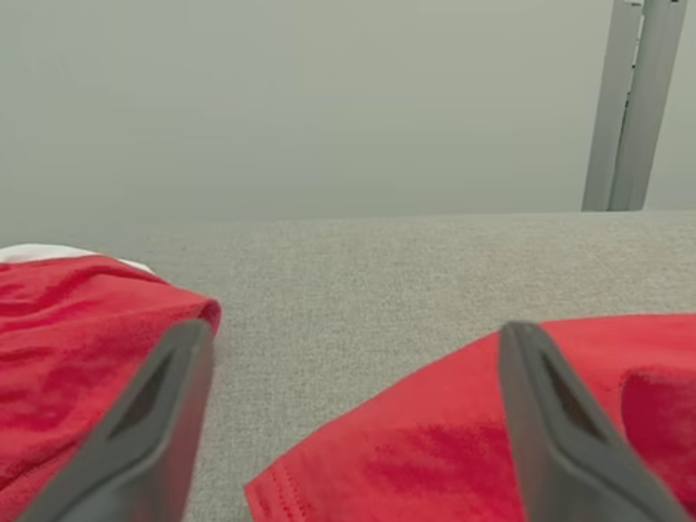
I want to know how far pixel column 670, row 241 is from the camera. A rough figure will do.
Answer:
Around 46 centimeters
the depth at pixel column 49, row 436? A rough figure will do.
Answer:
Around 26 centimeters
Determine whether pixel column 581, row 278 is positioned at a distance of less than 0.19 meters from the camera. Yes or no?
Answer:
No
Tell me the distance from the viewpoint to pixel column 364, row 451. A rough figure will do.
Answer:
Around 23 centimeters
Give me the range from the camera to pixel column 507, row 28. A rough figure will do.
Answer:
Around 75 centimeters
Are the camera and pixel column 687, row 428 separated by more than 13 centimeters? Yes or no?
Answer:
Yes
